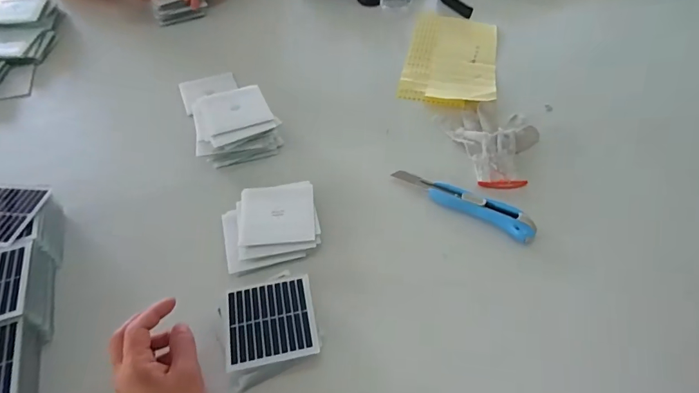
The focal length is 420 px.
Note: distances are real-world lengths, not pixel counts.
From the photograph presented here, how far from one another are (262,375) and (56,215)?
329 mm

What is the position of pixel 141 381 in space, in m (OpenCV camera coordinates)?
(-0.171, 0.153, 0.348)

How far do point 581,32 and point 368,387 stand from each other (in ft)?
2.562

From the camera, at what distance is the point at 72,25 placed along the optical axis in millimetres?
809

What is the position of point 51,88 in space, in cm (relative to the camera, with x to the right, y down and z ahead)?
(-50.1, -18.1, 73.1)

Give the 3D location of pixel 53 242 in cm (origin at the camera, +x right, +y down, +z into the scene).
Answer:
(-34.1, 5.4, 49.5)

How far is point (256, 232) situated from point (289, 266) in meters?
0.060

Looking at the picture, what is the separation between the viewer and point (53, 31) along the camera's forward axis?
791 mm

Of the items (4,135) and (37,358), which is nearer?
(37,358)

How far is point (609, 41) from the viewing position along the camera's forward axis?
803 mm

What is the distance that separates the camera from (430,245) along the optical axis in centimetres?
51.8

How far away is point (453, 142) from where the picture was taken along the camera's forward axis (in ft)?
2.038

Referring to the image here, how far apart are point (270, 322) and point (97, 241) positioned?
0.276 meters

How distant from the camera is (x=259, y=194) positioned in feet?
1.774

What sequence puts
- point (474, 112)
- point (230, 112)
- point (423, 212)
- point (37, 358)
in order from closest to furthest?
point (37, 358) → point (423, 212) → point (230, 112) → point (474, 112)

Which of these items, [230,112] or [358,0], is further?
[358,0]

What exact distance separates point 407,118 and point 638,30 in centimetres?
53.8

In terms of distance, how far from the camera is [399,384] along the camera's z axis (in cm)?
48.3

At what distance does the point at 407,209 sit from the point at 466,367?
0.205m

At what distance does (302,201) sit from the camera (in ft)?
1.750

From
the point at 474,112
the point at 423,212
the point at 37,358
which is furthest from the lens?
the point at 474,112

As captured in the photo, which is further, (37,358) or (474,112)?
(474,112)

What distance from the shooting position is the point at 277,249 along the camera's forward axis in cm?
49.5
